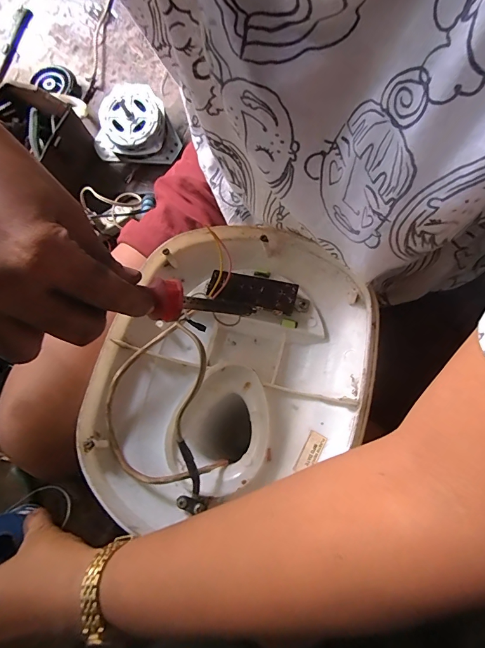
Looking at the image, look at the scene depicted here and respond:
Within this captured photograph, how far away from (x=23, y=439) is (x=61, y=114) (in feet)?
2.134

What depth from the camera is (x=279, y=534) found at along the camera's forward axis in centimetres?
16.1

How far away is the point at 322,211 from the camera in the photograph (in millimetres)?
267

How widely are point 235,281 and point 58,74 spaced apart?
0.842 meters

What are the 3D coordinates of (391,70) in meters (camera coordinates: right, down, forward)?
(0.073, -0.124, 0.173)

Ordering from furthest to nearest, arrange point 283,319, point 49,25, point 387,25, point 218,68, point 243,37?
point 49,25 → point 283,319 → point 218,68 → point 243,37 → point 387,25

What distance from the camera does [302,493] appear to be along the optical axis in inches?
6.87

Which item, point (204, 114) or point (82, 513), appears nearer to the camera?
point (204, 114)

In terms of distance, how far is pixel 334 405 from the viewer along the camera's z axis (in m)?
0.293

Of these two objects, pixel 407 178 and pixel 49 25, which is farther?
pixel 49 25

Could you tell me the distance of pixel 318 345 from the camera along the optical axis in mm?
321

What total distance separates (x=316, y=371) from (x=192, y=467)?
13.0 centimetres

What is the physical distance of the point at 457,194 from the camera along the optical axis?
0.544ft

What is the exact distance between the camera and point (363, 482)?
0.156m

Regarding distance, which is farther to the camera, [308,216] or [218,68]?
[308,216]

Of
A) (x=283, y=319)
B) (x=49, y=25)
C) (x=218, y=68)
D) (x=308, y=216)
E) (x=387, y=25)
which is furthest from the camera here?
(x=49, y=25)

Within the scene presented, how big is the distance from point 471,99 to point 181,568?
251 mm

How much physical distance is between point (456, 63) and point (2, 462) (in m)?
0.462

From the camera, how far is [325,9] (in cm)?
17.0

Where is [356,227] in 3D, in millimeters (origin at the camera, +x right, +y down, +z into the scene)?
(77, -65, 238)

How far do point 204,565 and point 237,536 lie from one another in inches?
0.80

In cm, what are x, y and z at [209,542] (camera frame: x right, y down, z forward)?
(-1.6, 11.3, 18.5)

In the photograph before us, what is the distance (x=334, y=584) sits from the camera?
13.8 centimetres
